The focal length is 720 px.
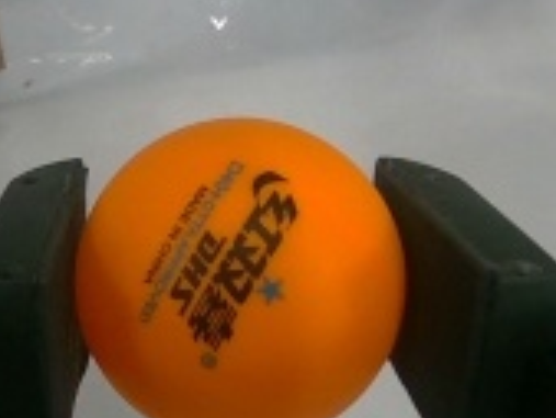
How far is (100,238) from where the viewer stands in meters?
0.090

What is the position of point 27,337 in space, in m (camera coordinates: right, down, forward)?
(-0.027, 0.014, 0.074)

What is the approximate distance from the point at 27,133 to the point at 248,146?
15.9cm

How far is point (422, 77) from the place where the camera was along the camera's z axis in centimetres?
24.6

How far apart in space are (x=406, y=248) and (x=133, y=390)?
40mm

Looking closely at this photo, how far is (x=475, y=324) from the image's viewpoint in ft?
0.265

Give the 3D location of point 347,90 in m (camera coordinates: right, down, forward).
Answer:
(0.022, -0.039, 0.243)

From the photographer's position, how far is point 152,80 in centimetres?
23.7

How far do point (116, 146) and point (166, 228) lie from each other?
151 millimetres

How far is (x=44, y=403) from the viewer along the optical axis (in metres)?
0.076

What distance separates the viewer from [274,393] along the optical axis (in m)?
0.086

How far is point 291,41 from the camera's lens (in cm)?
24.5

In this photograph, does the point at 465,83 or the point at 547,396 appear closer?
the point at 547,396

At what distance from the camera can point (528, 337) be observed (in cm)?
8.1

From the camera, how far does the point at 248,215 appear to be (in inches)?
3.39

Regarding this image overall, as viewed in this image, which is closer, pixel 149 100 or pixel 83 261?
pixel 83 261

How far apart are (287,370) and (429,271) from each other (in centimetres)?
2.2

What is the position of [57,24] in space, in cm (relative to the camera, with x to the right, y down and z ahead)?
(-7.6, -6.3, 23.9)

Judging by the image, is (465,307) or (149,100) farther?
(149,100)

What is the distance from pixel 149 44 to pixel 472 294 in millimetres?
184

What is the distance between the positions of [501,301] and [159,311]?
3.8cm
